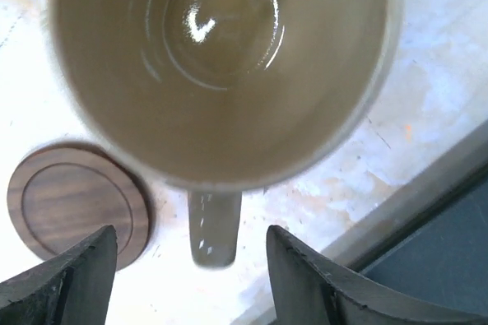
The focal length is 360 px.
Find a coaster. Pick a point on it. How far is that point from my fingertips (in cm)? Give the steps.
Where the fingertips would meet: pixel (191, 231), depth ≈ 14.9 cm
Coaster: pixel (73, 194), depth ≈ 21.1 cm
Forward = object depth − fingertip depth = 21.1 − 14.9 = 6.2 cm
Right of the fingertips ≈ -7.2 cm
Down from the fingertips ≈ -1.3 cm
Straight-line distance = √(forward² + right² + down²) = √(6.2² + (-7.2)² + (-1.3)²) = 9.6 cm
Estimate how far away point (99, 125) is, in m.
0.10
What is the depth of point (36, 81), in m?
0.19
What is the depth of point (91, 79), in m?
0.10
